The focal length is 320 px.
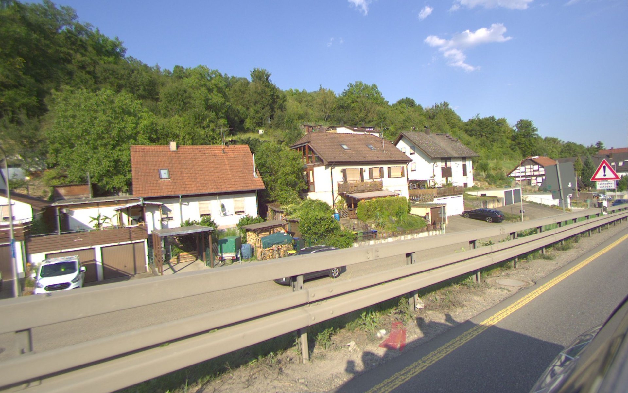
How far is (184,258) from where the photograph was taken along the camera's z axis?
935 inches

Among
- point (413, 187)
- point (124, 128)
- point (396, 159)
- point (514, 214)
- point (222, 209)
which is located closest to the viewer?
point (222, 209)

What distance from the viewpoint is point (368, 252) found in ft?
83.7

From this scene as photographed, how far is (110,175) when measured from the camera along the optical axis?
32440mm

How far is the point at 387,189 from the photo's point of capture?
123 ft

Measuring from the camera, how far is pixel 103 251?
73.8ft

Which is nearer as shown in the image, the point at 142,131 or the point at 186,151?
the point at 186,151

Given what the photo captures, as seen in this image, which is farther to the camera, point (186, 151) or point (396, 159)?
point (396, 159)

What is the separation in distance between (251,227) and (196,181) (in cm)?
729

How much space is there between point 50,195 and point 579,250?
3774 cm

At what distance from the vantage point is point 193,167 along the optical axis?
28855 mm

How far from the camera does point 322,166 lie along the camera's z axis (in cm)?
3399

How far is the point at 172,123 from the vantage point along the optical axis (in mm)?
37056

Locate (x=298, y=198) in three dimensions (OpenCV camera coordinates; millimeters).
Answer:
(-1119, 537, 31101)

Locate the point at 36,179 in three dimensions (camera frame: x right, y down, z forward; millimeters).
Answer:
(-24876, -1187, 29581)

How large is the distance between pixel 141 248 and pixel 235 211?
8.40 metres

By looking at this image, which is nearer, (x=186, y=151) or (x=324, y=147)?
(x=186, y=151)

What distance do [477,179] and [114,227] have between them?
58242 mm

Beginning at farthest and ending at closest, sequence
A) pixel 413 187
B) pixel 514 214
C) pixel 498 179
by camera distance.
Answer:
pixel 498 179 > pixel 413 187 > pixel 514 214

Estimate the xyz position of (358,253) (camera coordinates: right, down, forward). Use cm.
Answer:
(374, 453, 2509)

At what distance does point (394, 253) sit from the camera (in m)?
25.0

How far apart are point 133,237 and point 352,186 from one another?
19734 mm

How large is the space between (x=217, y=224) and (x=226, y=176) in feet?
13.6
